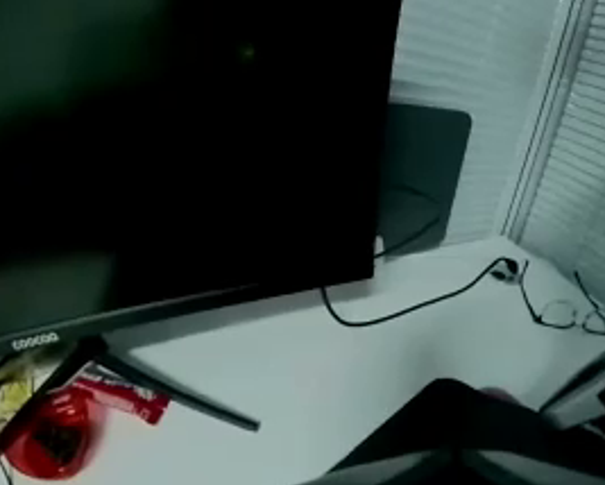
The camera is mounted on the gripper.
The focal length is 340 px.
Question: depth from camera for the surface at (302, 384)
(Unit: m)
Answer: 0.367 m or so.

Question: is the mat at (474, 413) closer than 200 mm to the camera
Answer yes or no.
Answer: No

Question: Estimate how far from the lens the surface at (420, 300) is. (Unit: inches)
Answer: Roughly 18.9 in from the viewpoint.

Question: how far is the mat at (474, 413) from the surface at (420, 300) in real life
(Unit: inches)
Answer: It's about 8.2 in.

